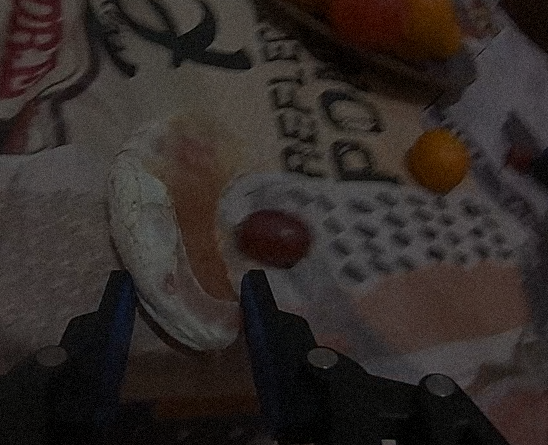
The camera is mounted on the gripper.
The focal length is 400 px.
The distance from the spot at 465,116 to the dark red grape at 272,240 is 20cm.
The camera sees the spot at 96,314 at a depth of 9cm.
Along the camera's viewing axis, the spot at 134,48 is 18cm out.
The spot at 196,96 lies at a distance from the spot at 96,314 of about 12cm.
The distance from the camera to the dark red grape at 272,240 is 15cm.
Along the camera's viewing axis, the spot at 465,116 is 26cm out.
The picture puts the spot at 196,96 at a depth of 18cm.
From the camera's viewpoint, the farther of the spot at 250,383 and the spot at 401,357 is the spot at 401,357.
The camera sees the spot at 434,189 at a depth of 20cm.
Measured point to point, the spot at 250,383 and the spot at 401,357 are 6cm apart.
